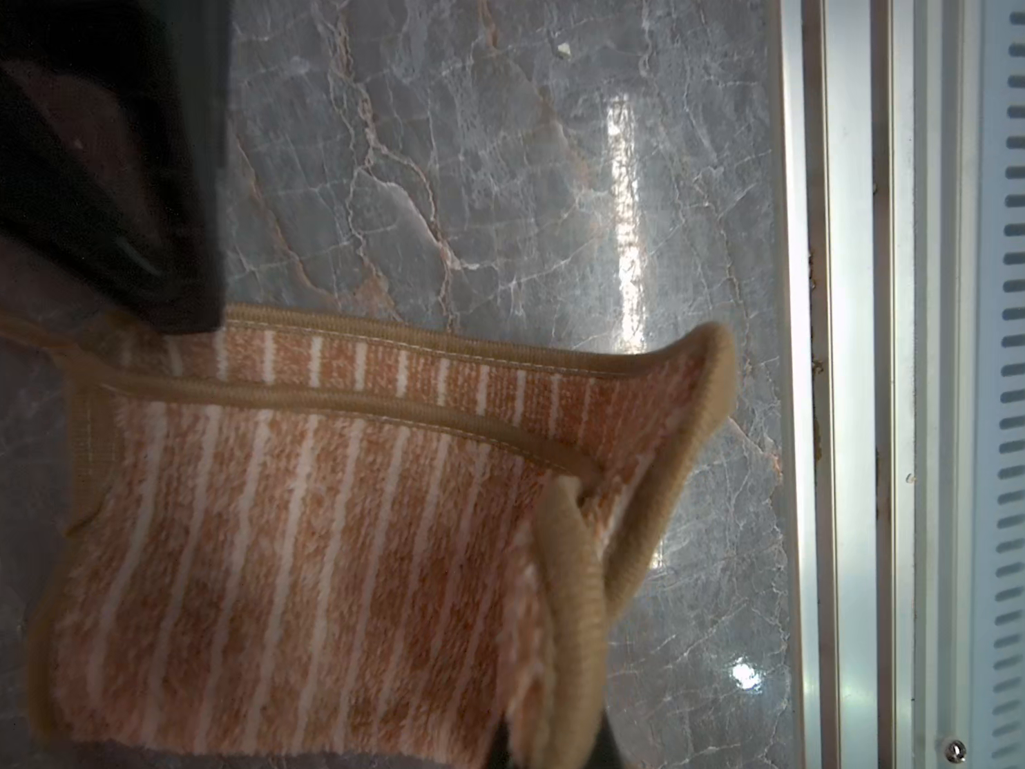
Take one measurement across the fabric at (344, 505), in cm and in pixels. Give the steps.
Real size ≈ 13.1 cm
Edges: (335, 751), (352, 320)
Apparent size = sqrt((352 - 335)^2 + (751 - 320)^2) = 431 px
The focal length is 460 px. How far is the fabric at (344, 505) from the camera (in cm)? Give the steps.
Depth = focal length * real size / apparent size = 460 * 13.1 / 431 = 14.0 cm
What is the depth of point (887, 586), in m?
0.203
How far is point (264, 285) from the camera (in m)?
0.144
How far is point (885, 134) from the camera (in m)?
0.183
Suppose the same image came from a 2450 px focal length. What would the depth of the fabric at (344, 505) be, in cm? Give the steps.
Depth = focal length * real size / apparent size = 2450 * 13.1 / 431 = 74.5 cm
